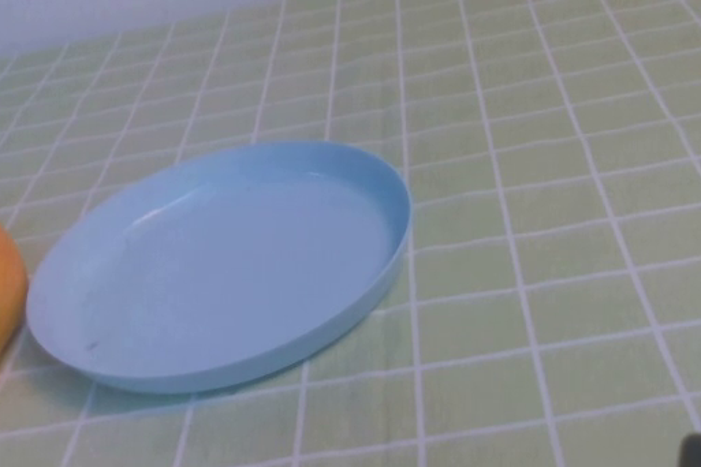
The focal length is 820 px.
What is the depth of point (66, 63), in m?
0.645
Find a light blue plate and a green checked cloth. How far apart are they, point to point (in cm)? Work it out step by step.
Light blue plate: at (224, 260), depth ≈ 40.6 cm
Green checked cloth: at (606, 272), depth ≈ 36.1 cm
Difference in the image plane ≈ 17.8 cm
Depth difference = 40.6 − 36.1 = 4.5 cm
Distance = √(difference in the image plane² + depth difference²) = √(17.8² + 4.5²) = 18.4 cm
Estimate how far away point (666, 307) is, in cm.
34.0
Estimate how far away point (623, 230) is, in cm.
38.2
